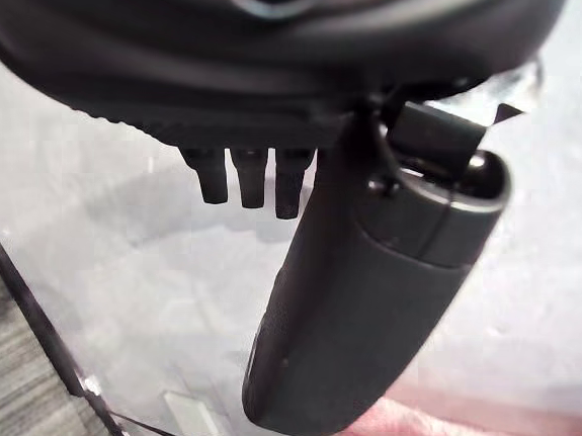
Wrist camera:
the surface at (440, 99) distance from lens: 4.8 centimeters
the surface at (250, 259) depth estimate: 26.6 centimeters
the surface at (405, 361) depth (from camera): 6.4 centimeters
